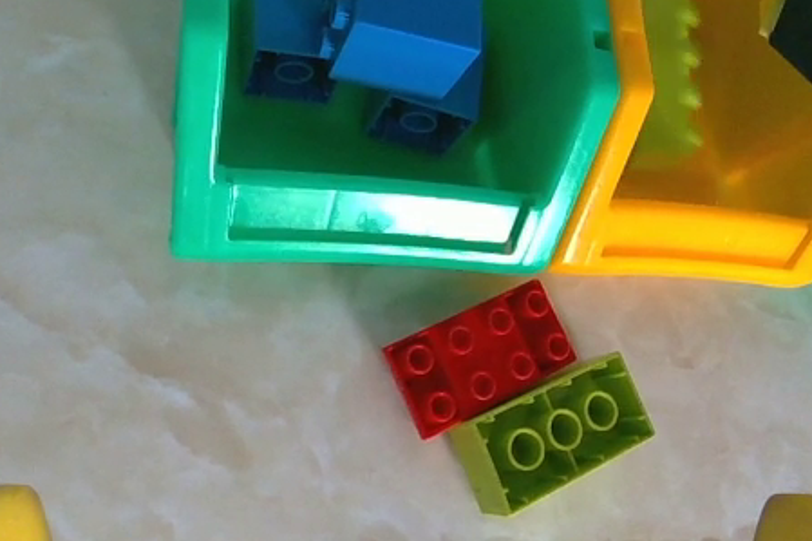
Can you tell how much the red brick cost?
No, I can't tell its price from a photo.
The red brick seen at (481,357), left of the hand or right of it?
Right.
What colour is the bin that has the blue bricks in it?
Green
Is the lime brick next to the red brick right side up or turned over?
Turned over, hollow underside showing
